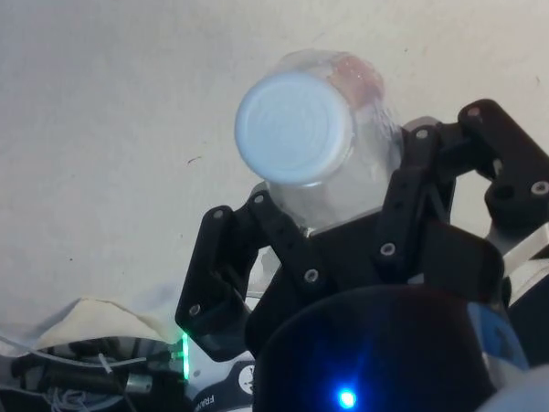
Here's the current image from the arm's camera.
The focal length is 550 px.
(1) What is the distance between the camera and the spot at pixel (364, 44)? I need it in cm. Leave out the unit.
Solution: 47.5
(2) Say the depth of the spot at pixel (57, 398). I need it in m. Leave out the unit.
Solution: 0.880
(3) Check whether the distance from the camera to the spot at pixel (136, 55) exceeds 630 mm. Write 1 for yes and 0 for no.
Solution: 0
